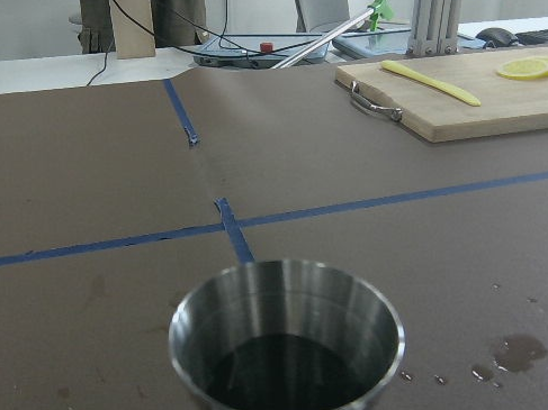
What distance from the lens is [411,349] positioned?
26.6 cm

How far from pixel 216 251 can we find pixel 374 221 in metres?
0.11

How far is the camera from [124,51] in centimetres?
122.4

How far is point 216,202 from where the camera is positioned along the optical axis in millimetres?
399

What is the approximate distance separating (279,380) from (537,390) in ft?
0.47

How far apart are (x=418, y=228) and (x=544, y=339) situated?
113 mm

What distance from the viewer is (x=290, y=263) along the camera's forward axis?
169mm

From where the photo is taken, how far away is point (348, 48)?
1.21 meters

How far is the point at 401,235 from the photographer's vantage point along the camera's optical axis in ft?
1.18

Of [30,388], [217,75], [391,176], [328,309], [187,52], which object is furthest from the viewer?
[187,52]

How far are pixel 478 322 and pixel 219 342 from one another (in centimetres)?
17.4

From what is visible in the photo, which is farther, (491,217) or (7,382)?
(491,217)

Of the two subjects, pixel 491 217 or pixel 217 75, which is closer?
pixel 491 217

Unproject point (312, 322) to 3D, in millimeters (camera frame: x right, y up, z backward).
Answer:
(12, -38, -169)

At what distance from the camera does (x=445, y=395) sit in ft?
0.79

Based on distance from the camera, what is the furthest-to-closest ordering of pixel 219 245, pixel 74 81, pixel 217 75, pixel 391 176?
pixel 74 81, pixel 217 75, pixel 391 176, pixel 219 245

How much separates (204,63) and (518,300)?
992 millimetres

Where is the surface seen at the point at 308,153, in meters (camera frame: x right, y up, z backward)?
(0.032, 0.048, -0.482)

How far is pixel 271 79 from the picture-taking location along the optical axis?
2.293 feet

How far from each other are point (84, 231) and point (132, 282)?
0.243ft

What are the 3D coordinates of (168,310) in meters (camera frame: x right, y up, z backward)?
(-0.059, -0.059, -0.290)

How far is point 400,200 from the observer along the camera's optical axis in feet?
1.32

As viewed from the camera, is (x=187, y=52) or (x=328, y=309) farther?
(x=187, y=52)
